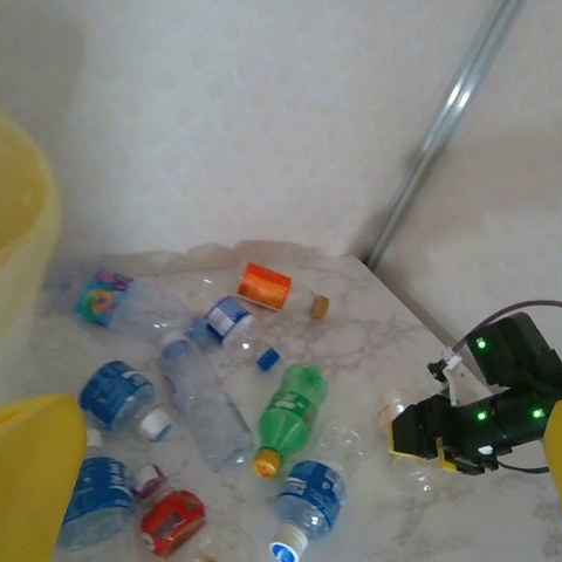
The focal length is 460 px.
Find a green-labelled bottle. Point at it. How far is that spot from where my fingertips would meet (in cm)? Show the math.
Where the fingertips would meet: pixel (314, 422), depth ≈ 9.5 cm
Green-labelled bottle: pixel (289, 416), depth ≈ 51.7 cm
Ahead = object depth - fingertip depth = 51.7 - 9.5 = 42.2 cm
Right of the fingertips ≈ -2.4 cm
Down from the fingertips ≈ 12.5 cm
Straight-line distance = sqrt(ahead^2 + right^2 + down^2) = sqrt(42.2^2 + (-2.4)^2 + 12.5^2) = 44.1 cm
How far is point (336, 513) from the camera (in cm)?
45.5
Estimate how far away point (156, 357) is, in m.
0.58
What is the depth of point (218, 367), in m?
0.61
